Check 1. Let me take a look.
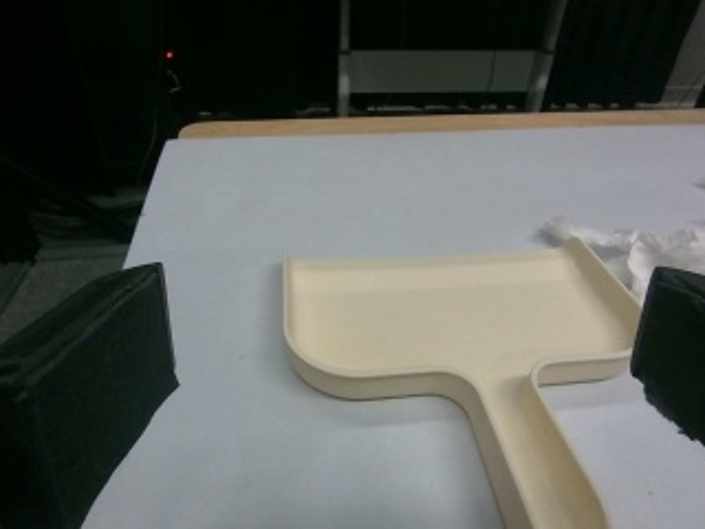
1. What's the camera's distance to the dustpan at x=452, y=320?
24.2 centimetres
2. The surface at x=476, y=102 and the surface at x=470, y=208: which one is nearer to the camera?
The surface at x=470, y=208
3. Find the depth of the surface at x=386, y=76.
170.4 centimetres
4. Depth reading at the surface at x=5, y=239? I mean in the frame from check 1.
121.5 centimetres
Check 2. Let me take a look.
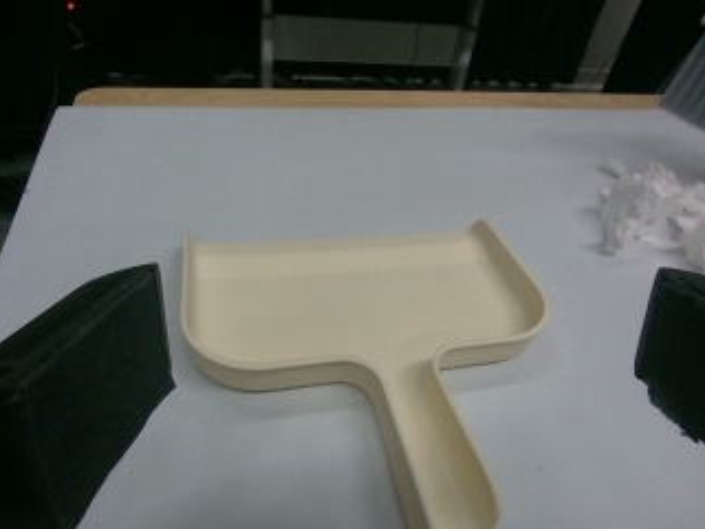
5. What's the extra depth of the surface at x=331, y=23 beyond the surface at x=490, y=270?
135.2 centimetres
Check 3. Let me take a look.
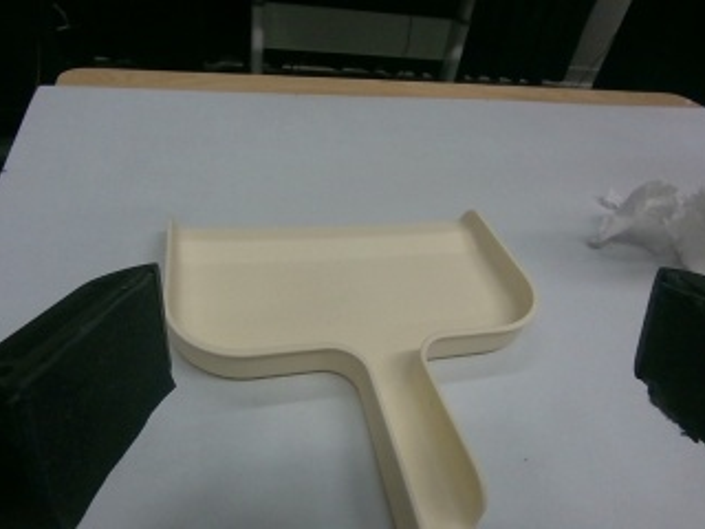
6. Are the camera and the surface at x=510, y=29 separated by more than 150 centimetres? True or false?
True
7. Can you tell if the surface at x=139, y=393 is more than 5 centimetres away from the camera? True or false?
True
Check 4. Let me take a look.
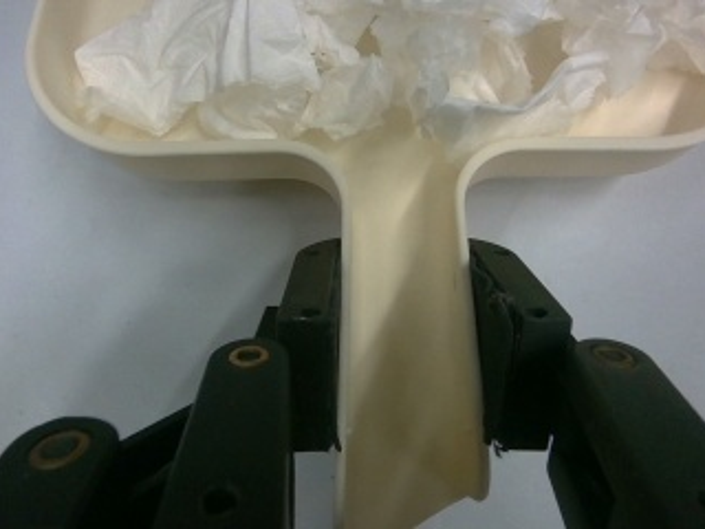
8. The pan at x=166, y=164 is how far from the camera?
10.1 centimetres
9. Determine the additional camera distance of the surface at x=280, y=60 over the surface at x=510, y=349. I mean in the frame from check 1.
137.1 centimetres
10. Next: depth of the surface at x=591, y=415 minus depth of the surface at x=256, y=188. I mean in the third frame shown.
-9.7 centimetres
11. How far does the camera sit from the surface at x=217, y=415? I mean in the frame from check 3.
18.1 centimetres
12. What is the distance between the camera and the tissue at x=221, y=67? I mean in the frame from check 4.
10.5 centimetres
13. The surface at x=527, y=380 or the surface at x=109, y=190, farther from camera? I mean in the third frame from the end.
The surface at x=109, y=190
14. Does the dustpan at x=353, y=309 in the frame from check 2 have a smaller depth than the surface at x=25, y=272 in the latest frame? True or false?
False
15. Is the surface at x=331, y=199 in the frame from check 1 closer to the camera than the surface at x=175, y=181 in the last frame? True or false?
False
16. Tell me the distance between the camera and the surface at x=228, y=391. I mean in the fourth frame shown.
6.3 centimetres
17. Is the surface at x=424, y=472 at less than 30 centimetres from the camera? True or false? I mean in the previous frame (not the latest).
True
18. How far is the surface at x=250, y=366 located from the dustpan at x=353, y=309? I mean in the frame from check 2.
6.6 centimetres
